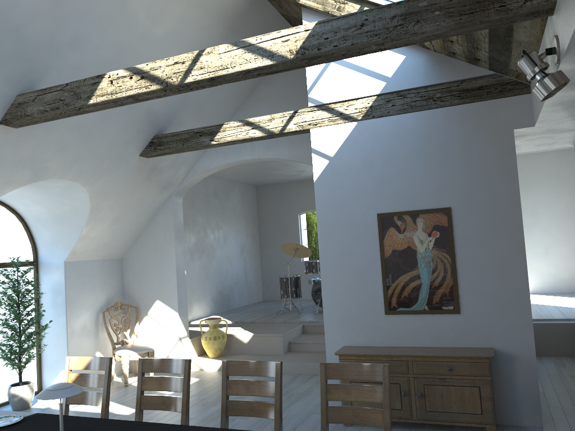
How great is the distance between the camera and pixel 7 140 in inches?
188

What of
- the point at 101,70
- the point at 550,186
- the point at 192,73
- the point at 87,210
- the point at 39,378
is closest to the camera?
the point at 192,73

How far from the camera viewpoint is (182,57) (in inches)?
151

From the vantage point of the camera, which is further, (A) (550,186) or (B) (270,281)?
(B) (270,281)

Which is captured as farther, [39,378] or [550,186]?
[550,186]

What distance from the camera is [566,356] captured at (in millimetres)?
7039

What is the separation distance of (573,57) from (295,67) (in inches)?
69.6

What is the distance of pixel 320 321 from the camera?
859cm

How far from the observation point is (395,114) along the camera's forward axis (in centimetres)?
519

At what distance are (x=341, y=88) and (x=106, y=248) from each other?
14.2 feet

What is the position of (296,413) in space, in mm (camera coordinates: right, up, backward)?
(94, -2144, -5394)

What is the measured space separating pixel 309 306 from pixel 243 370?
727cm

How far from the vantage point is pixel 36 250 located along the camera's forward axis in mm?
7100

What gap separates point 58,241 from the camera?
693cm

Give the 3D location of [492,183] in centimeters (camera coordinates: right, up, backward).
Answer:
(197, 31, -479)

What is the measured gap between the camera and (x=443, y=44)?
470 cm

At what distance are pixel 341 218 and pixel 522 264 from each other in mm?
1813

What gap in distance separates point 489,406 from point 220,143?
397 centimetres

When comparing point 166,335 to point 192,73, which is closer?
point 192,73

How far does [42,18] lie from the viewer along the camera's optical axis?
13.6 ft

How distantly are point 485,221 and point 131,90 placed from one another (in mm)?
3437

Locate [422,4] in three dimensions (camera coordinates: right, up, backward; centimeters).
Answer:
(86, 134, -317)

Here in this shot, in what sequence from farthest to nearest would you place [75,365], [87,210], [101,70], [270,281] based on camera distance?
1. [270,281]
2. [87,210]
3. [101,70]
4. [75,365]
